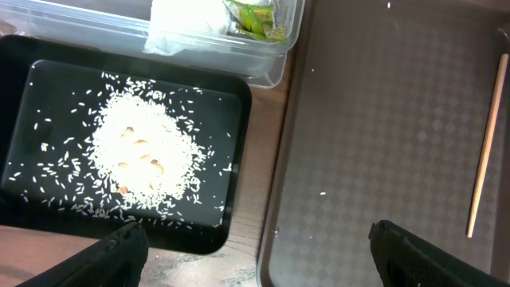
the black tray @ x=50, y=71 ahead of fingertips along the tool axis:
0.236 m
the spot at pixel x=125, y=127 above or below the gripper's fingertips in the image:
above
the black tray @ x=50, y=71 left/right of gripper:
left
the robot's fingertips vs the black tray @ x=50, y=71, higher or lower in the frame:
lower
